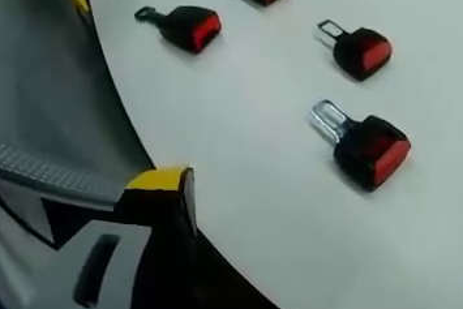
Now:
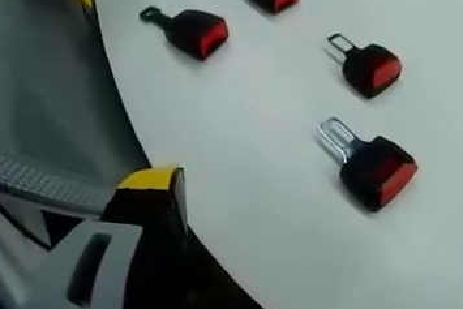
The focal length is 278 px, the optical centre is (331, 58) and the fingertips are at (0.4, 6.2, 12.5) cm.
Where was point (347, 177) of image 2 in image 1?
[341, 158]
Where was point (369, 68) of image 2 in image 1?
[359, 51]
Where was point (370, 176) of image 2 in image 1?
[363, 155]
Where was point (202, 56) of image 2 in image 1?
[197, 50]
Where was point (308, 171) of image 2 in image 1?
[303, 155]
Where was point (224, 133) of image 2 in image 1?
[220, 122]
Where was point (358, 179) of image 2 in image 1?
[351, 158]
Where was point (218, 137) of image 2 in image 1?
[214, 126]
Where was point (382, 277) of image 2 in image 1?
[381, 258]
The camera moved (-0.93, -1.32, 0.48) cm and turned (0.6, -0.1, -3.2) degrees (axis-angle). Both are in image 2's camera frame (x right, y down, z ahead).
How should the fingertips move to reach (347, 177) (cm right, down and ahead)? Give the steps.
Same point in image 1: (341, 158)
Lens distortion: too large to triangulate
Depth: about 21.0 cm
Right of the camera: about 1.3 cm
Down from the camera: about 9.7 cm
Offset = (right, down, depth) - fingertips = (1.3, 9.7, 21.0) - (0.4, 6.2, 12.5) = (0.9, 3.5, 8.5) cm
Is that point where the fingertips would close? no
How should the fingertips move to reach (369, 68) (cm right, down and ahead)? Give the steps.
Same point in image 1: (359, 51)
Lens distortion: small
With the camera's turn undone = (359, 51) rotated by (-0.6, 0.1, 3.2) degrees = (360, 55)
Shift in y = 55 - 68 = -13 px
Pixels from centre = 55 - 58 = -3 px
Depth = (focal length * move down - pixels from centre * move ahead) / shift = (278 * (-1.32) - (-3) * 0.48) / (-13) = (-366.96 - (-1.44)) / (-13) = -365.52 / (-13) = 28.1 cm
Right of the camera = (x - centre x) * depth / focal length = (369 - 331) * 28.1 / 278 = 3.8 cm
Down from the camera = (y - centre y) * depth / focal length = (68 - 58) * 28.1 / 278 = 1.0 cm
Offset = (right, down, depth) - fingertips = (3.8, 1.0, 28.1) - (0.4, 6.2, 12.5) = (3.4, -5.2, 15.6) cm
Is that point where the fingertips would close? no
